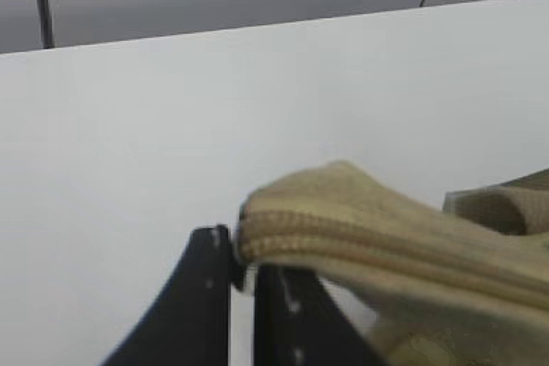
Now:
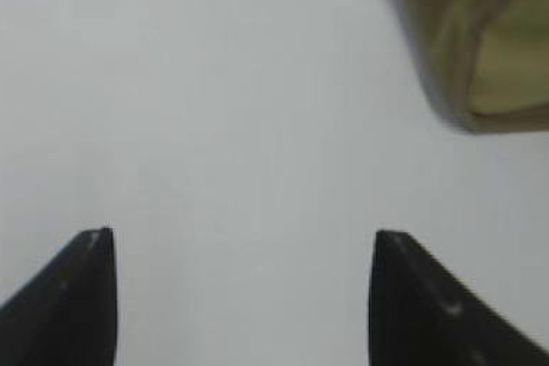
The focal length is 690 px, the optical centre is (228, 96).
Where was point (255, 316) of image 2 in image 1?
out of view
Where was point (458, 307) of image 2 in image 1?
on the gripper
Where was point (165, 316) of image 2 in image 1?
out of view
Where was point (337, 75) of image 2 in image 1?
out of view
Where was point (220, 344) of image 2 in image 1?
out of view
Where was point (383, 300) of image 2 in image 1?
on the gripper
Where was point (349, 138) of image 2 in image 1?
out of view
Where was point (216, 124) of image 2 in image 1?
out of view
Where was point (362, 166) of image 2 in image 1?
out of view
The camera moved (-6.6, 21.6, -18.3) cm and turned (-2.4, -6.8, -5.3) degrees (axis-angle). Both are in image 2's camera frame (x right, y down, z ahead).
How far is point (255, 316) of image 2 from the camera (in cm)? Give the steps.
Same point in image 1: out of view, so can't triangulate
Estimated depth ~ 34.4 cm
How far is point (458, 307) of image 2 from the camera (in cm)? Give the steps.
Same point in image 1: it moves with the camera, so can't triangulate
Estimated depth ~ 9.1 cm
